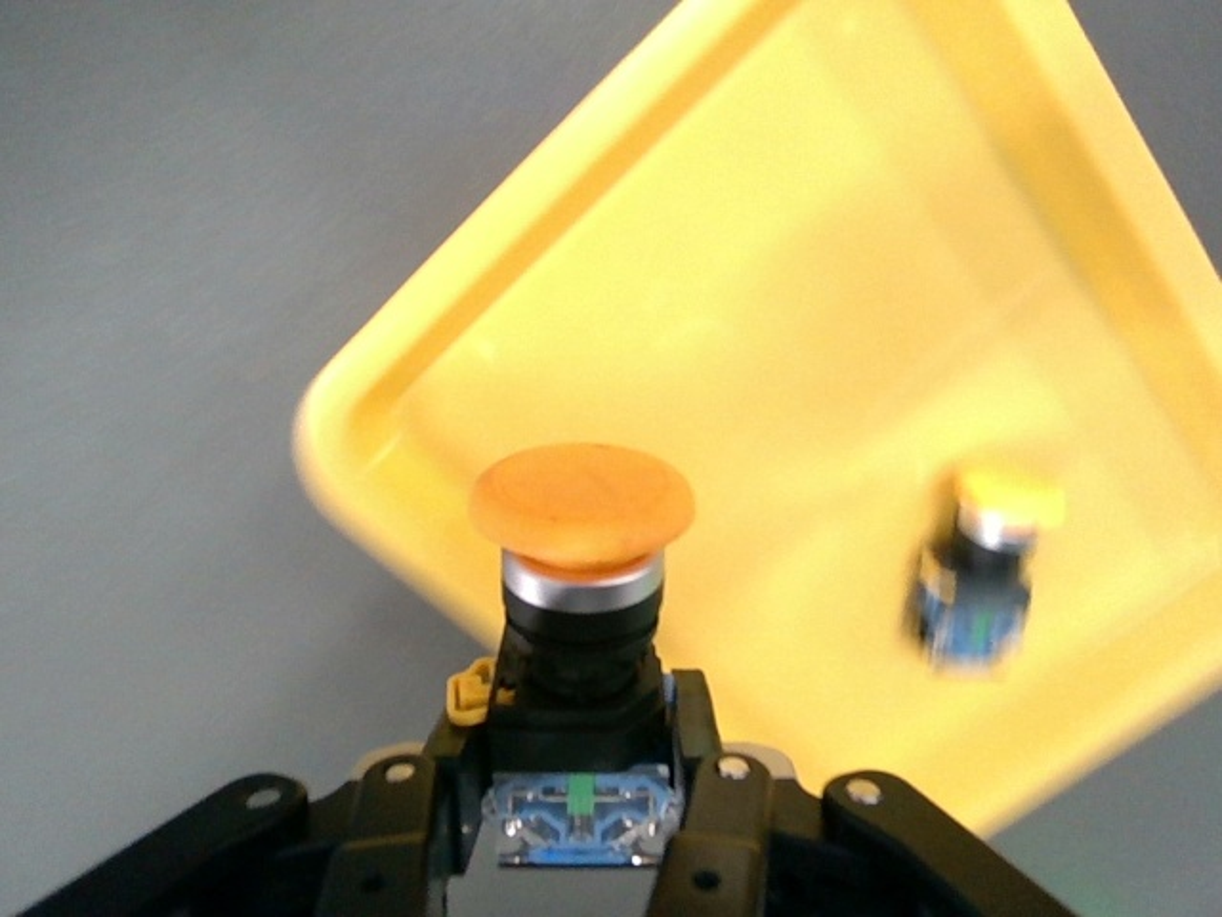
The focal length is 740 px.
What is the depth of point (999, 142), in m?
0.241
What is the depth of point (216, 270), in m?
0.245
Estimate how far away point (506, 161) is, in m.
0.238
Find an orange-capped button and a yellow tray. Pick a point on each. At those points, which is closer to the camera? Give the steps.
Orange-capped button: at (583, 507), depth ≈ 13.1 cm
Yellow tray: at (842, 247), depth ≈ 25.2 cm
Compare the depths: 13.1 < 25.2
Closer: orange-capped button
